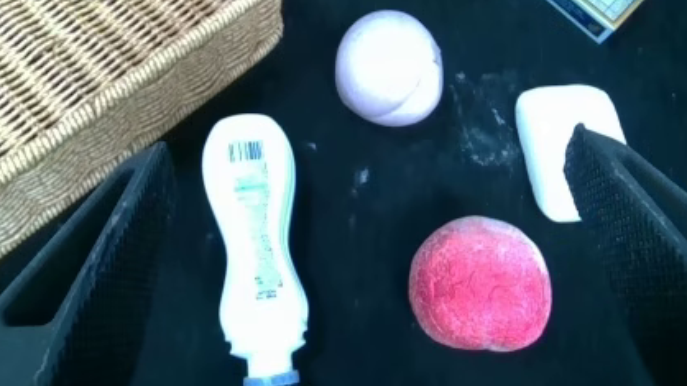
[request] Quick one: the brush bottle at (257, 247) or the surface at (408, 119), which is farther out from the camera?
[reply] The surface at (408, 119) lies farther out.
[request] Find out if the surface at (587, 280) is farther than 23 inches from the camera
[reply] no
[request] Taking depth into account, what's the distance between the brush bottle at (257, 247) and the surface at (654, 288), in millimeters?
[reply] That's roughly 191 millimeters.
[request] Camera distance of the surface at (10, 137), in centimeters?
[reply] Close to 28.2 centimeters.
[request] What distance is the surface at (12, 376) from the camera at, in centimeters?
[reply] That's 6.5 centimeters.
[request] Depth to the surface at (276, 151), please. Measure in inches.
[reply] 10.9 inches from the camera.
